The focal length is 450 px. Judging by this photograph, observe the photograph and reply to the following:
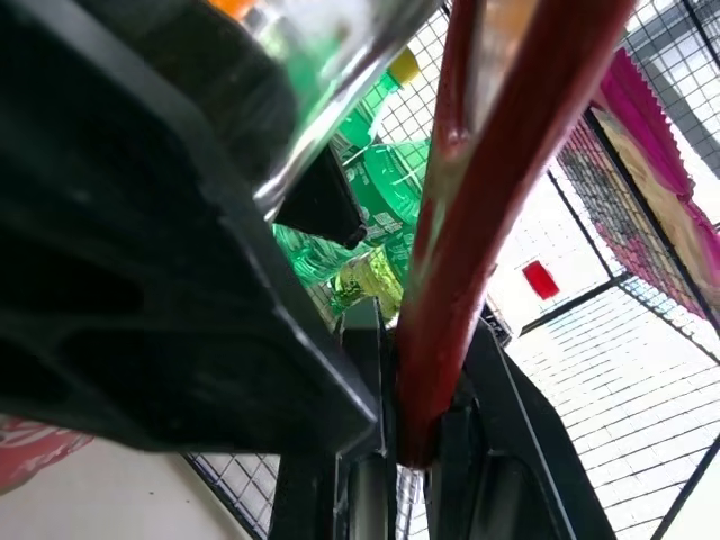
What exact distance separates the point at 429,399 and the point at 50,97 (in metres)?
0.06

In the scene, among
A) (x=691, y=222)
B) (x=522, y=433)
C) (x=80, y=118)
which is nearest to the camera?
(x=80, y=118)

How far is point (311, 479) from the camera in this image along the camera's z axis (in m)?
0.06

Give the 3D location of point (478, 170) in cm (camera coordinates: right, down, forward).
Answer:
(1.3, -1.0, 4.6)

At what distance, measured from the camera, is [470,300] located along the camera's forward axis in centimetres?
5.4

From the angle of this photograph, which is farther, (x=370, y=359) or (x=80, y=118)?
(x=370, y=359)

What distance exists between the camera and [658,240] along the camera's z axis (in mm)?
265

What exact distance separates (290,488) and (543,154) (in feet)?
0.16

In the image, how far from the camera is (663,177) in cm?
21.4

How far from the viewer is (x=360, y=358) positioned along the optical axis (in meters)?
0.07

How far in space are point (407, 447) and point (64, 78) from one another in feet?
0.20

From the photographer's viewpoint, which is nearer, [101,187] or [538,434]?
[101,187]

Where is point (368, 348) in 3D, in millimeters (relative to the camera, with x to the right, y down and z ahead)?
(2, 12, 68)

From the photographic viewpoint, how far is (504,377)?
65 millimetres

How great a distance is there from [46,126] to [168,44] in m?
0.02

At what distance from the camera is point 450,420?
0.204 ft

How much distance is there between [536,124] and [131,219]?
3.7 cm

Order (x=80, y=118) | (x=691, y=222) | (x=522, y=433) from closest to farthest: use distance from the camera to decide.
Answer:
(x=80, y=118) < (x=522, y=433) < (x=691, y=222)

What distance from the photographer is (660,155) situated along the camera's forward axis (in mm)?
203

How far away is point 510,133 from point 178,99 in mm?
31

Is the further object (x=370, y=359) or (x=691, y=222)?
(x=691, y=222)

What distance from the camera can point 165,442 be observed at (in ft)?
0.17

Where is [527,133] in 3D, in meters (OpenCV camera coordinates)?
(0.016, -0.013, 0.042)
